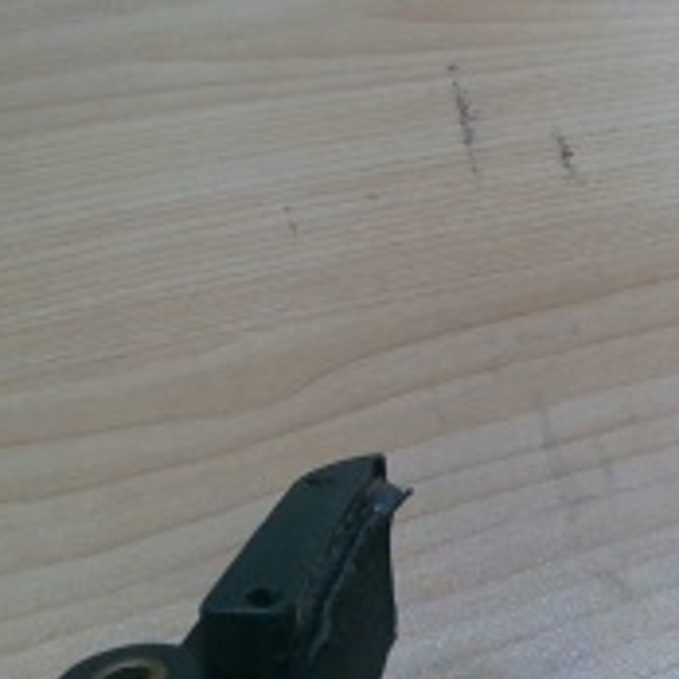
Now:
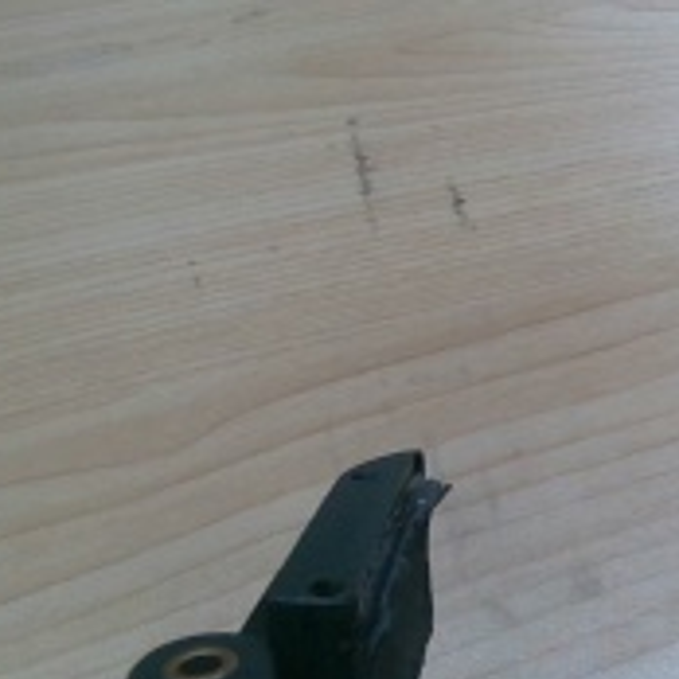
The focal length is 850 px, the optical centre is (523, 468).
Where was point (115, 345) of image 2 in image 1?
[210, 291]
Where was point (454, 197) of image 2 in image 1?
[562, 149]
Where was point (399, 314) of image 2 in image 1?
[506, 268]
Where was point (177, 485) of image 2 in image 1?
[275, 438]
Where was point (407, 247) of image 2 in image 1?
[513, 200]
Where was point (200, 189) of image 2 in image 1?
[296, 133]
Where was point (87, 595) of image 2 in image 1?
[184, 547]
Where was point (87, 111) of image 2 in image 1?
[179, 51]
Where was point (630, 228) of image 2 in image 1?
out of view
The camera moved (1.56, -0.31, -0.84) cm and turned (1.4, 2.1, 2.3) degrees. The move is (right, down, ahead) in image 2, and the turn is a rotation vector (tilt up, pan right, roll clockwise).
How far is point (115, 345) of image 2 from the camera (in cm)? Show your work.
Match in image 1: (210, 291)
Lens distortion: small
Corrected for the turn = (210, 291) rotated by (-1.4, -2.1, -2.3) degrees = (169, 324)
Disparity in x = 169 − 115 = 54 px
Pixels from centre = 169 − 523 = -354 px
Depth = (focal length × move right − pixels from centre × move ahead) ÷ disparity = (850 × 1.56 − (-354) × (-0.84)) ÷ 54 = (1326 − 297.36) ÷ 54 = 1028.64 ÷ 54 = 19.0 cm
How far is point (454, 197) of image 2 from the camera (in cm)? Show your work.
Match in image 1: (562, 149)
Lens distortion: small
Corrected for the turn = (562, 149) rotated by (-1.4, -2.1, -2.3) degrees = (518, 172)
Disparity in x = 518 − 454 = 64 px
Pixels from centre = 518 − 523 = -5 px
Depth = (focal length × move right − pixels from centre × move ahead) ÷ disparity = (850 × 1.56 − (-5) × (-0.84)) ÷ 64 = (1326 − 4.2) ÷ 64 = 1321.8 ÷ 64 = 20.7 cm
